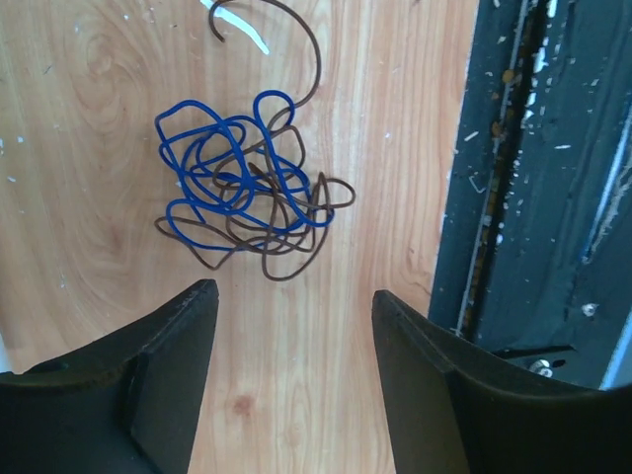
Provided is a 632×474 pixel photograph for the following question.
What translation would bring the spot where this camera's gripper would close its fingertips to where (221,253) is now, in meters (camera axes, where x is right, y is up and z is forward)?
(-0.040, 0.012, 0.065)

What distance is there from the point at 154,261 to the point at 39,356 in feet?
0.265

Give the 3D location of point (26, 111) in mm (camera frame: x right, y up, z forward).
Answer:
(-119, 51, 168)

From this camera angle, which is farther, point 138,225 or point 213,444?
point 213,444

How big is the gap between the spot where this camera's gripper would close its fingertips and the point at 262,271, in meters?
0.078

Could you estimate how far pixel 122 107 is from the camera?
177 millimetres

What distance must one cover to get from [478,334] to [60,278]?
0.248 metres

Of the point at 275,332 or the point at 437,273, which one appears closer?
the point at 275,332

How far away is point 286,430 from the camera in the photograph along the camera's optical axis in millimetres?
275

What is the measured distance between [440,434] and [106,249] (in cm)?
17.5

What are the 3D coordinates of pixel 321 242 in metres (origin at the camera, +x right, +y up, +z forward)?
(0.003, -0.003, 0.227)

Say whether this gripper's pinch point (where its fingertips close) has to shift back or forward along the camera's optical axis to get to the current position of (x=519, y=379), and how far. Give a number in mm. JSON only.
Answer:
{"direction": "back", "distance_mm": 75}

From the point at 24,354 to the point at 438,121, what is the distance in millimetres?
241

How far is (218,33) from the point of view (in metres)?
0.175

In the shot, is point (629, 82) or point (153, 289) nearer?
point (153, 289)

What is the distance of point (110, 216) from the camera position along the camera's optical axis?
193mm

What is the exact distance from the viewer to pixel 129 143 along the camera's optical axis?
0.183m

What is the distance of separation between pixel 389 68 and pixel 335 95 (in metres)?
0.028

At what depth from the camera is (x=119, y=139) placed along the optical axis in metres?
0.181

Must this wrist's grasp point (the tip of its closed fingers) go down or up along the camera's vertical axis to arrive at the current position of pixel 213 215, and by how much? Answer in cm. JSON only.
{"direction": "up", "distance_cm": 3.0}

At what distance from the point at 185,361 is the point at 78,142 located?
0.123 m

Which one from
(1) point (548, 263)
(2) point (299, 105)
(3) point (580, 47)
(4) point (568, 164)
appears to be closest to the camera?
(2) point (299, 105)

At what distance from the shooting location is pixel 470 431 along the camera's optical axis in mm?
65

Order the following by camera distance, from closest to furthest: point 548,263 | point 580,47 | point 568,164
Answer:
point 580,47 < point 568,164 < point 548,263

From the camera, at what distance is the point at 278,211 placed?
0.213 meters

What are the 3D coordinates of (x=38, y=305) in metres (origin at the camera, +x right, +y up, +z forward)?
(-0.136, -0.034, 0.201)

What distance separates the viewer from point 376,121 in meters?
0.208
